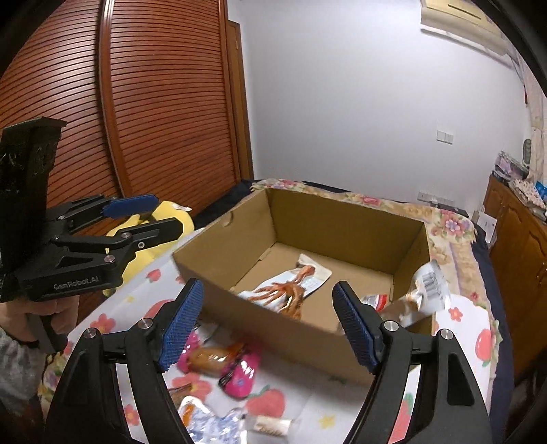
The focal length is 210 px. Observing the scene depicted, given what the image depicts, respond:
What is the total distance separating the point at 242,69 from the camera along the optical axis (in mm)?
1712

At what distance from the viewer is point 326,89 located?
1540 millimetres

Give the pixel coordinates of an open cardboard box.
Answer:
(342, 218)

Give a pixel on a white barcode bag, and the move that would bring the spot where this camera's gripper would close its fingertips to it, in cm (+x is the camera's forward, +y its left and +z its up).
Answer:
(429, 290), offset (3.3, -16.6, -3.0)

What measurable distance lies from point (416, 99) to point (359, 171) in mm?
909

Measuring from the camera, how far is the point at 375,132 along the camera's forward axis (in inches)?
60.65

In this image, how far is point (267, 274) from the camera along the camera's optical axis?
38.0cm

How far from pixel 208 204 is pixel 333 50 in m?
1.686

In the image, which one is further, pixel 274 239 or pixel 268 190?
pixel 274 239

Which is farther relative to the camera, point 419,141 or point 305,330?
point 419,141

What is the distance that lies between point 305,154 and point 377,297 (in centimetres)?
195.2

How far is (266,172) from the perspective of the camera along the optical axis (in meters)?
2.330

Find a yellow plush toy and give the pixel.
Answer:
(177, 213)

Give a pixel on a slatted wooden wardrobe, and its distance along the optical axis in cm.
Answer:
(136, 102), 58.0 cm

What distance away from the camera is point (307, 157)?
2.003 metres

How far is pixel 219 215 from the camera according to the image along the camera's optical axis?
97.5 cm

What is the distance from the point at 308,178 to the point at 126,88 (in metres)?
1.863

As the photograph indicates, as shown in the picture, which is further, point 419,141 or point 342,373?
point 419,141

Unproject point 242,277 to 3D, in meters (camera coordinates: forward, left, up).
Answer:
(0.378, 0.046, -0.094)

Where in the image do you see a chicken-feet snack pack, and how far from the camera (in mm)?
[287,288], 324 mm

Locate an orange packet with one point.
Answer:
(376, 302)

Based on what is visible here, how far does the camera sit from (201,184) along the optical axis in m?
1.010

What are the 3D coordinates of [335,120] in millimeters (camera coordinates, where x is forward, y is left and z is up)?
(1671, -616, 960)
